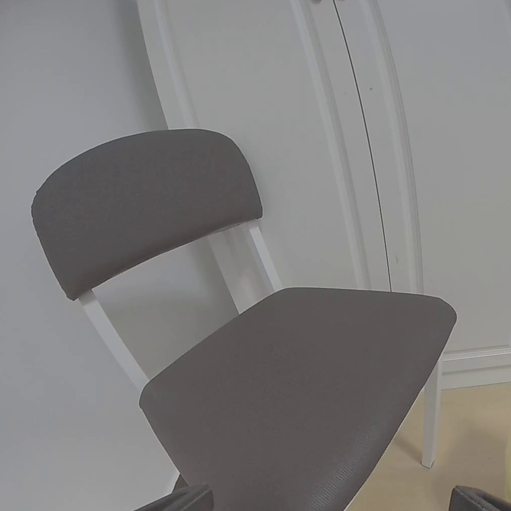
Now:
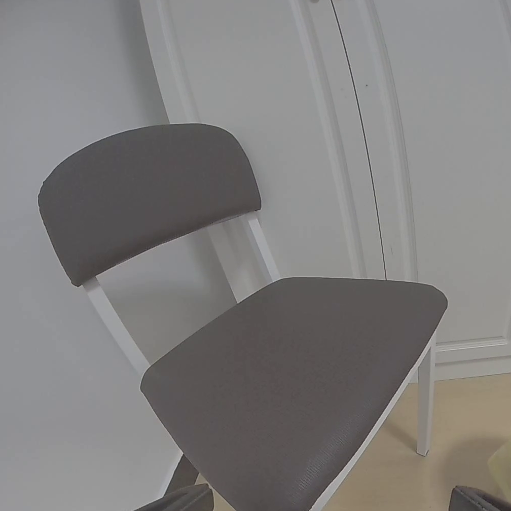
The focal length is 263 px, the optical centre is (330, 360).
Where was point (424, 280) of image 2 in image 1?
[431, 291]
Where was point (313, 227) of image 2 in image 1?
[315, 236]
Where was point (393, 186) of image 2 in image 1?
[398, 193]
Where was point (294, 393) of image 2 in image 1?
[299, 418]
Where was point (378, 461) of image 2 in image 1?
[383, 473]
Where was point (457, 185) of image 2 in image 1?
[463, 192]
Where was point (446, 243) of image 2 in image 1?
[452, 251]
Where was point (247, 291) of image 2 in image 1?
[249, 301]
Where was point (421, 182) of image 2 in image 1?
[427, 189]
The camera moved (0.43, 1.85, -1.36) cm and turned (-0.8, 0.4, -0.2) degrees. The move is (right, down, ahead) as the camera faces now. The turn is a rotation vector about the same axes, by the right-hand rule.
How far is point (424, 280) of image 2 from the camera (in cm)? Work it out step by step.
In image 1: (431, 291)
Lens distortion: too large to triangulate
Estimated depth ≈ 60.0 cm
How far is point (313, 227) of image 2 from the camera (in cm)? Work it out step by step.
In image 1: (315, 236)
Lens distortion: too large to triangulate
Estimated depth ≈ 54.3 cm
